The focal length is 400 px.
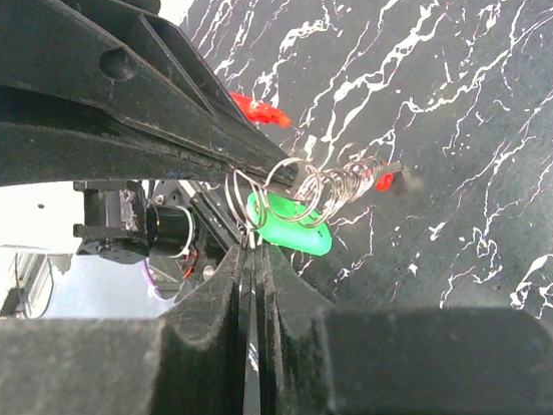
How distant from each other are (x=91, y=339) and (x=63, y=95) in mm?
80

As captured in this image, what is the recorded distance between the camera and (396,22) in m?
0.353

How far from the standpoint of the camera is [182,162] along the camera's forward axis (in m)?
0.125

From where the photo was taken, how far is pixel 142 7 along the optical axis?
0.452ft

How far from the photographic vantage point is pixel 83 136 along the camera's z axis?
0.339 feet

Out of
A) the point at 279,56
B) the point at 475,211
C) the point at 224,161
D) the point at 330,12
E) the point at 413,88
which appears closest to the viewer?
the point at 224,161

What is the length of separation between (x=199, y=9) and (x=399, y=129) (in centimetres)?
38.5

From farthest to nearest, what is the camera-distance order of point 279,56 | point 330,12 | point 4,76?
point 279,56 > point 330,12 > point 4,76

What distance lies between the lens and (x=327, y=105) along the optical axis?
15.34 inches

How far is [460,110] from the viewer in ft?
1.003

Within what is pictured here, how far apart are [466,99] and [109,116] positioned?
28.1 cm

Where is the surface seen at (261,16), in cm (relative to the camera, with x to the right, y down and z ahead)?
(-1.8, -23.1, 47.2)

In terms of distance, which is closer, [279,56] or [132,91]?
[132,91]

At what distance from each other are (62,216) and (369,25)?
13.38 inches

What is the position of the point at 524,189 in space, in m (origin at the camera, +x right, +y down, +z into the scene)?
(0.169, -0.012, 0.271)

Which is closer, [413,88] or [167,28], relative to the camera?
[167,28]

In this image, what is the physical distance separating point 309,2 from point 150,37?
347 mm

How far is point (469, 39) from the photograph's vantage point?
12.16 inches

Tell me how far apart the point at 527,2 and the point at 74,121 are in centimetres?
32.4

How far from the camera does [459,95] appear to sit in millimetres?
308

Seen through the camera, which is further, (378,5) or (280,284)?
(378,5)

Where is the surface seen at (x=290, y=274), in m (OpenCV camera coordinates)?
(0.004, 0.018, 0.109)

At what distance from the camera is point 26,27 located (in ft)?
0.258
